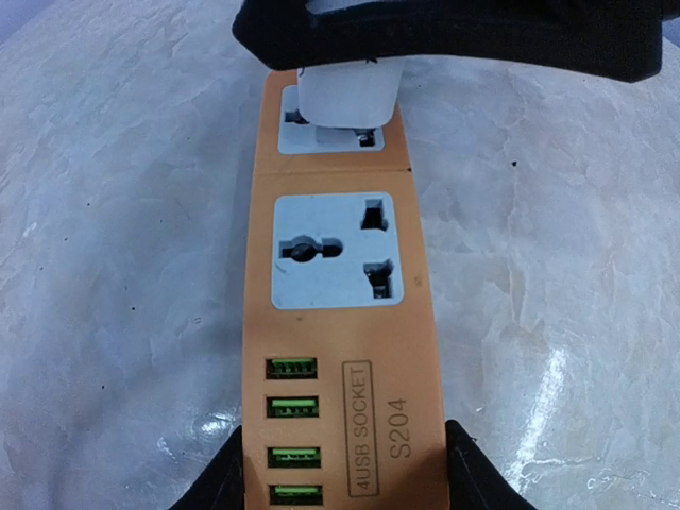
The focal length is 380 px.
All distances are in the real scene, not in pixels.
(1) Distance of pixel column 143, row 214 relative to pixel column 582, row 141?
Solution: 8.4 in
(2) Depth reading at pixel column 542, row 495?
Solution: 3.8 in
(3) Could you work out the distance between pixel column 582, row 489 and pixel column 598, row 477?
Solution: 0.3 in
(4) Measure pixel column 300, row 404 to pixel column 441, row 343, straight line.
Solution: 2.2 in
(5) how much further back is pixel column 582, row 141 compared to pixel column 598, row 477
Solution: 2.6 in
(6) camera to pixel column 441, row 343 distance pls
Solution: 4.7 in
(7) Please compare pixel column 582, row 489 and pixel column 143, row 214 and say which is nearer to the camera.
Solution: pixel column 582, row 489
